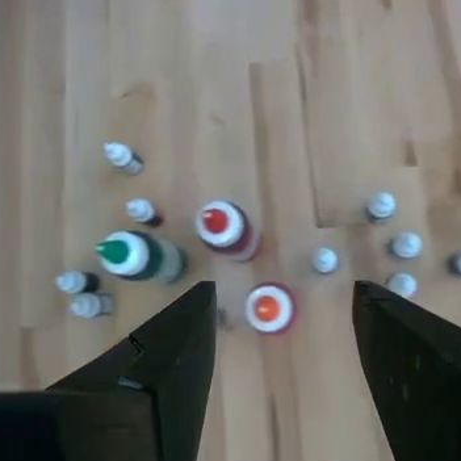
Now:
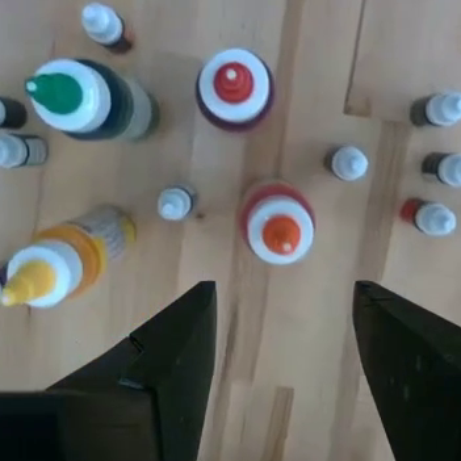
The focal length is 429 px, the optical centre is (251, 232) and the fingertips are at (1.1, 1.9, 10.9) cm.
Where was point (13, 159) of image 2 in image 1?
[93, 310]
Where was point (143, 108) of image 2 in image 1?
[174, 256]
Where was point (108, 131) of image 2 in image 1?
[151, 272]
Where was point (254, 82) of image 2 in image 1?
[230, 218]
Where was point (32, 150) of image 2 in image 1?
[105, 302]
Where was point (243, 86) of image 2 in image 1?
[221, 220]
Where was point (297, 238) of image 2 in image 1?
[279, 309]
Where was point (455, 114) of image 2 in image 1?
[385, 207]
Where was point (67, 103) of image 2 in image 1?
[120, 254]
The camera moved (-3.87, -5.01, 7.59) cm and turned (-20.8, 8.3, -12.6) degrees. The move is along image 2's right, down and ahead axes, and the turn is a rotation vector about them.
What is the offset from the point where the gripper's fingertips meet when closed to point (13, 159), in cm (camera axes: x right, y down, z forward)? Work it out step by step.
Match in image 1: (93, 310)
Lens distortion: small
Corrected for the turn = (93, 310) rotated by (20.8, -8.3, 12.6) degrees = (18, 106)
Parallax in y = 106 - 159 = -53 px
Pixels from centre = 106 - 232 = -126 px
Depth = (focal length * move down - pixels from centre * move ahead) / parallax = (429 * (-5.01) - (-126) * 7.59) / (-53) = (-2149.29 - (-956.34)) / (-53) = -1192.95 / (-53) = 22.5 cm
Right of the camera = (x - centre x) * depth / focal length = (13 - 251) * 22.5 / 429 = -12.5 cm
Down from the camera = (y - centre y) * depth / focal length = (159 - 232) * 22.5 / 429 = -3.8 cm
From the fingertips = (right, down, depth) - fingertips = (-12.5, -3.8, 22.5) - (1.1, 1.9, 10.9) = (-13.6, -5.7, 11.6) cm
Between the fingers? no
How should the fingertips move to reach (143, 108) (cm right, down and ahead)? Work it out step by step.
Match in image 1: (174, 256)
Lens distortion: small
Corrected for the turn = (174, 256) rotated by (20.8, -8.3, 12.6) degrees = (116, 68)
Parallax in y = 68 - 108 = -40 px
Pixels from centre = 68 - 232 = -164 px
Depth = (focal length * move down - pixels from centre * move ahead) / parallax = (429 * (-5.01) - (-164) * 7.59) / (-40) = (-2149.29 - (-1244.76)) / (-40) = -904.53 / (-40) = 22.6 cm
Right of the camera = (x - centre x) * depth / focal length = (143 - 251) * 22.6 / 429 = -5.7 cm
Down from the camera = (y - centre y) * depth / focal length = (108 - 232) * 22.6 / 429 = -6.5 cm
From the fingertips = (right, down, depth) - fingertips = (-5.7, -6.5, 22.6) - (1.1, 1.9, 10.9) = (-6.8, -8.4, 11.7) cm
Between the fingers? no
